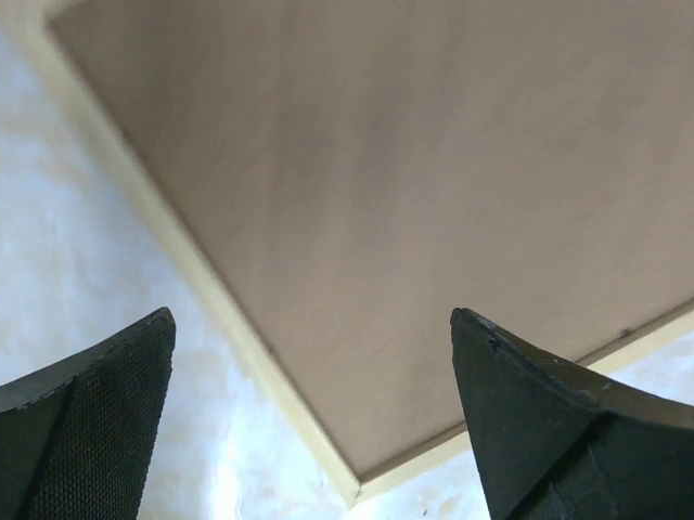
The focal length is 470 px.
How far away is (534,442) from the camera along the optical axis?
9.6 centimetres

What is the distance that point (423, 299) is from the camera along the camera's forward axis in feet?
0.93

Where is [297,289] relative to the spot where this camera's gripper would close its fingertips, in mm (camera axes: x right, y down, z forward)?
(-17, -3, 115)

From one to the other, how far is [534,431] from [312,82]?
186mm

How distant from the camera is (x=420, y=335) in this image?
0.954 feet

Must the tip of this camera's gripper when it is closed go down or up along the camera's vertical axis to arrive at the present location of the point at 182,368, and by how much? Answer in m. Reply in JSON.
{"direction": "down", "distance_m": 0.044}

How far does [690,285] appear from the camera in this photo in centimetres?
32.1

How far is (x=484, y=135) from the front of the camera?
256mm

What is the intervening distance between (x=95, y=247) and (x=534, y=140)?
0.789 feet

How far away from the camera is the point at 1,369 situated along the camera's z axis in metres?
0.24

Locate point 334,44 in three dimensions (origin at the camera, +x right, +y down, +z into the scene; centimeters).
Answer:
(-0.6, -10.3, 22.3)

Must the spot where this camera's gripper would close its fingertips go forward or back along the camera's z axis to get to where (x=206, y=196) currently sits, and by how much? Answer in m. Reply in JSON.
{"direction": "forward", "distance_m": 0.086}

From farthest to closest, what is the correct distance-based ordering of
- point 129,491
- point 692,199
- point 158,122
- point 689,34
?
point 692,199
point 689,34
point 158,122
point 129,491

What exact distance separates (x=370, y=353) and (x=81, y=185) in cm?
18.5

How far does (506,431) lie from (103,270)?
0.21m

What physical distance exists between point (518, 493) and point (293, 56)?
19.9cm

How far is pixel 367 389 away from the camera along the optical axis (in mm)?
297

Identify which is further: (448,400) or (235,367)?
(448,400)

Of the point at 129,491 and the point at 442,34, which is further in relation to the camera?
the point at 442,34

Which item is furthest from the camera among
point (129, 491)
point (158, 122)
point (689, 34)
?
point (689, 34)

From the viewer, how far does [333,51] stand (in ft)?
0.73

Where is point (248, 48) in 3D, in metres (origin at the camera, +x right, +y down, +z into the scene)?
(-0.046, -0.099, 0.215)

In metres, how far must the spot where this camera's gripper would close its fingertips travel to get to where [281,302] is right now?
0.12

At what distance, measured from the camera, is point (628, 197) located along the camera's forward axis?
28.8 cm

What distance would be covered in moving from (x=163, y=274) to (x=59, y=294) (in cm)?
5.5

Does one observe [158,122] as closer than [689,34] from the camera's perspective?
Yes

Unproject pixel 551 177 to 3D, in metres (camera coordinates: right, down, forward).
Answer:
(0.115, -0.047, 0.273)
